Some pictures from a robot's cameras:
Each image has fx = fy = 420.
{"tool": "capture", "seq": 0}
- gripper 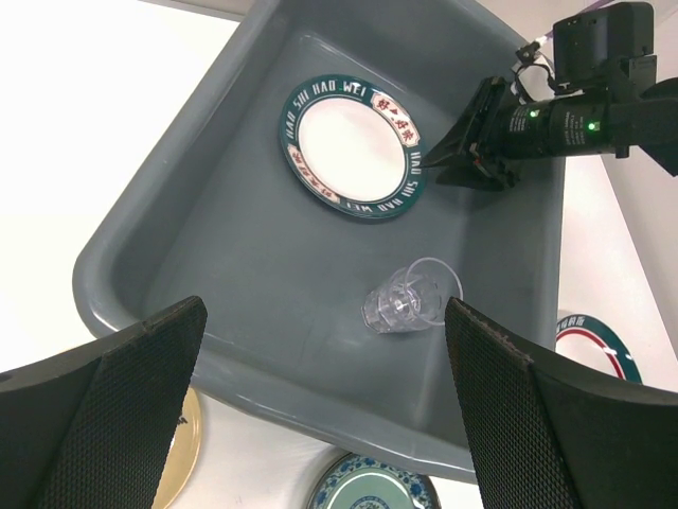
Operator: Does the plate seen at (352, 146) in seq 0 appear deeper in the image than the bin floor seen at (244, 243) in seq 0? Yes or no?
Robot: Yes.
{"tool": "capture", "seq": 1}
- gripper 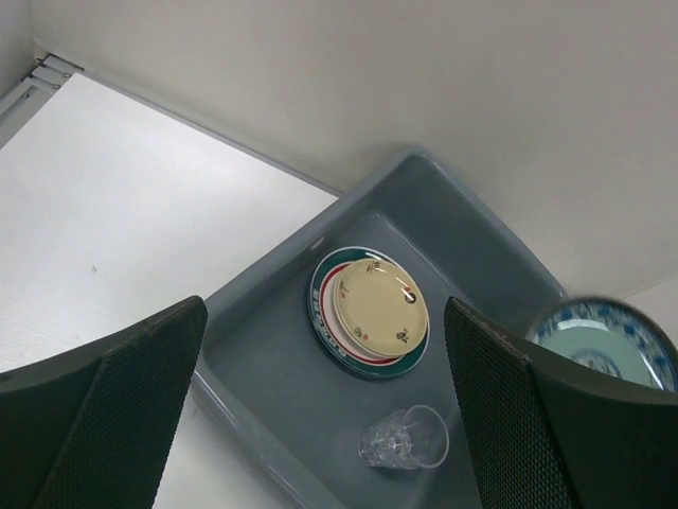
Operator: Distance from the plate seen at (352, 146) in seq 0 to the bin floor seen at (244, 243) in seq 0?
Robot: 19.3 cm.
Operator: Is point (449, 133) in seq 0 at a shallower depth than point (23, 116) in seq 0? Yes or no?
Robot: No.
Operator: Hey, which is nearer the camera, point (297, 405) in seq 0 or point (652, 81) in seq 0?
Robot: Point (297, 405) in seq 0.
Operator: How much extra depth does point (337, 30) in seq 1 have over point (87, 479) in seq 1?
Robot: 45.5 cm.
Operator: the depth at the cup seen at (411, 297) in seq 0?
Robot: 40.5 cm.
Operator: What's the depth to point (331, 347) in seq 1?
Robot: 54.5 cm.
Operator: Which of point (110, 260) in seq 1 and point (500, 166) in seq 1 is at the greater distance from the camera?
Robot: Point (500, 166) in seq 1.
